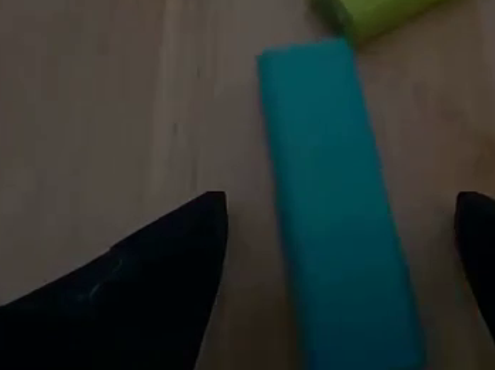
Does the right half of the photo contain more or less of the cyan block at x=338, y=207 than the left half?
more
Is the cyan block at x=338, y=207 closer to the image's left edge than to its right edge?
no
